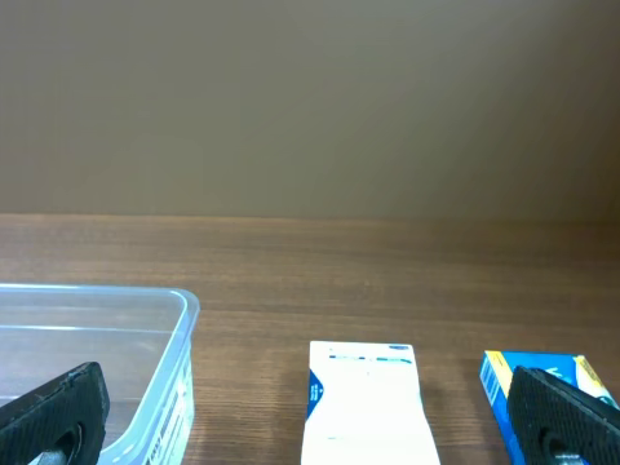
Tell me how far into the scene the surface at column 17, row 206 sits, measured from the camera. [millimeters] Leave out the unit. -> 624
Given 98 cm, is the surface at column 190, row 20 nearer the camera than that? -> yep
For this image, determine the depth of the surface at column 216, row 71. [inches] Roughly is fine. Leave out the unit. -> 21
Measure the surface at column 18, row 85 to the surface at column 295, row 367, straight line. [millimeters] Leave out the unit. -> 511
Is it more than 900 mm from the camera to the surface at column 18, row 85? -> nope
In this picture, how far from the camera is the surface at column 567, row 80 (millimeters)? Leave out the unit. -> 538
